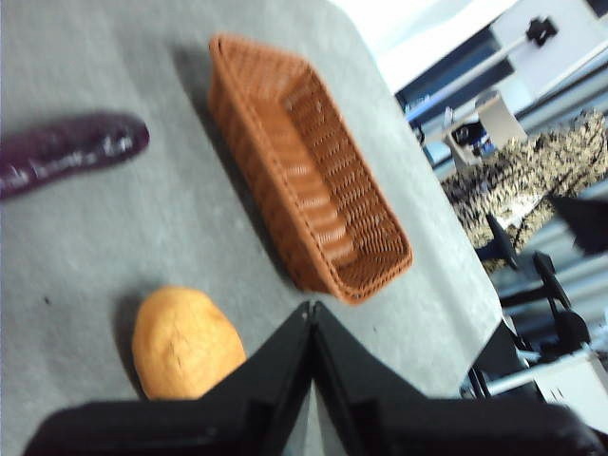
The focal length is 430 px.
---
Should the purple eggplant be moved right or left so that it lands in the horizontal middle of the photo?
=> right
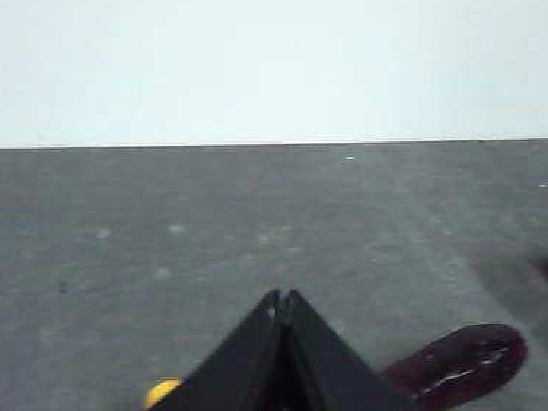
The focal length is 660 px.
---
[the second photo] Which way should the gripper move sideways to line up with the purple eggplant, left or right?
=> right
